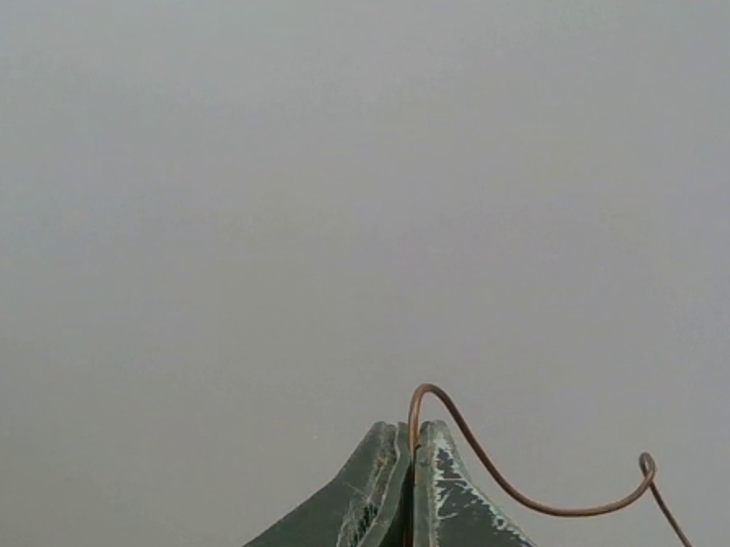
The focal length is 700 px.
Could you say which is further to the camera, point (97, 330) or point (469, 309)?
point (469, 309)

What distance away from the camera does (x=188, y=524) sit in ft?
2.060

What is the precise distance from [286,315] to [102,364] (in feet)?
0.486

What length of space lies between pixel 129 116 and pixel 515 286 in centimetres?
33.8

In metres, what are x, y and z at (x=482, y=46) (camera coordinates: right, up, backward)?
(0.095, 0.180, -0.561)

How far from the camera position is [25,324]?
0.562m

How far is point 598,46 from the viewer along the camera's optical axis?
57.7 centimetres

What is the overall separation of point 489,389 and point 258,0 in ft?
1.234

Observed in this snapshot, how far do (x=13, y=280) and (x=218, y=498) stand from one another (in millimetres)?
244

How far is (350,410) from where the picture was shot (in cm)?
62.6

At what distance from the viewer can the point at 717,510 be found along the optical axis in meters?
0.734

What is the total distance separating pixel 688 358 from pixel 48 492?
0.599m

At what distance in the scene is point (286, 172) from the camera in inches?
22.13

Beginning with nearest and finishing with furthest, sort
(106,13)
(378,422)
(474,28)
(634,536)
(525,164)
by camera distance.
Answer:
(106,13) < (474,28) < (525,164) < (378,422) < (634,536)

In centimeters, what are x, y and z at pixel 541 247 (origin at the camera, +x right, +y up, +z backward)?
(15.8, 2.3, -61.6)

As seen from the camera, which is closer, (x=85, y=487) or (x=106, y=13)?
(x=106, y=13)

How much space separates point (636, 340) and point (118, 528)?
50.1 centimetres

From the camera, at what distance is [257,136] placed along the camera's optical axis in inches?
21.72

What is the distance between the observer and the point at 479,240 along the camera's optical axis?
1.980 feet

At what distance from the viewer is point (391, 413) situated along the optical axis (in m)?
0.633

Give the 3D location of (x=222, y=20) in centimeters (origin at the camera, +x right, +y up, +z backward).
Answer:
(-9.9, 17.9, -52.7)

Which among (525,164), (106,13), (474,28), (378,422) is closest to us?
(106,13)

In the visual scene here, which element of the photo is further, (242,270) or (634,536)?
(634,536)
